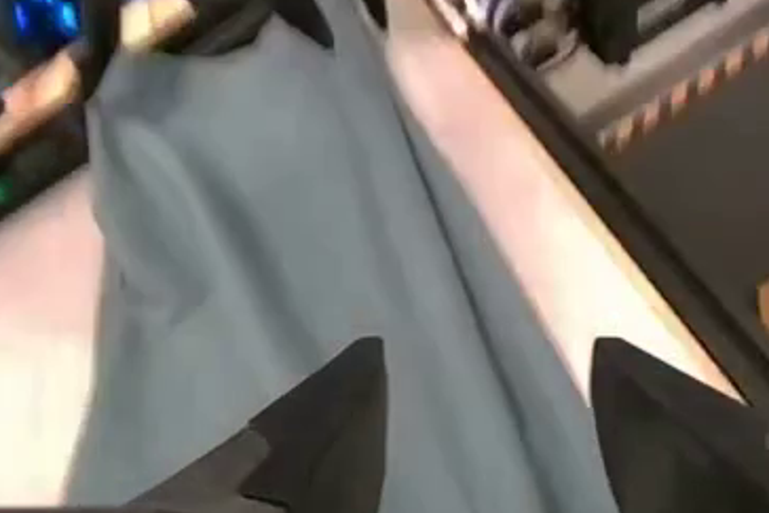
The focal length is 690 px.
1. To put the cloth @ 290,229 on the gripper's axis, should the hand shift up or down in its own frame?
Down
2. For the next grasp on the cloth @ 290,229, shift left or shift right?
Left
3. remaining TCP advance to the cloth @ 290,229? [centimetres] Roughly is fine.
25 centimetres
